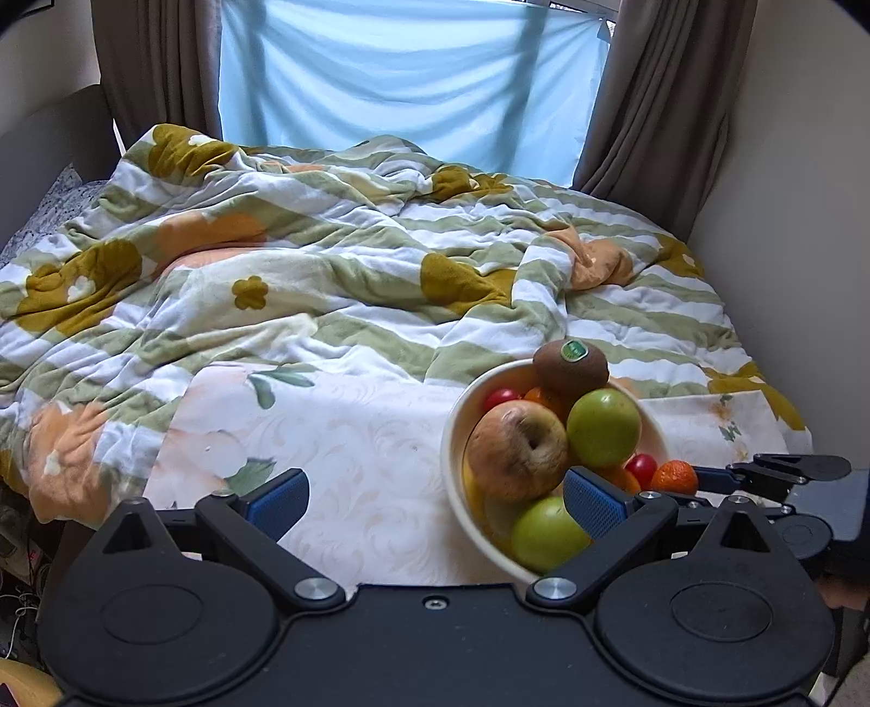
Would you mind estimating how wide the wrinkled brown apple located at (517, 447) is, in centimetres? 6.7 centimetres
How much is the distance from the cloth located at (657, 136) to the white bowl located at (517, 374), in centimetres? 121.1 centimetres
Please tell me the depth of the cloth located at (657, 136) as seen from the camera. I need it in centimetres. 99.0 centimetres
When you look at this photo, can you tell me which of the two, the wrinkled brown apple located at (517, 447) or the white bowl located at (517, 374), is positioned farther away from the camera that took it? The white bowl
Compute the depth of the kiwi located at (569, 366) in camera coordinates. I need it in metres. 0.292 metres
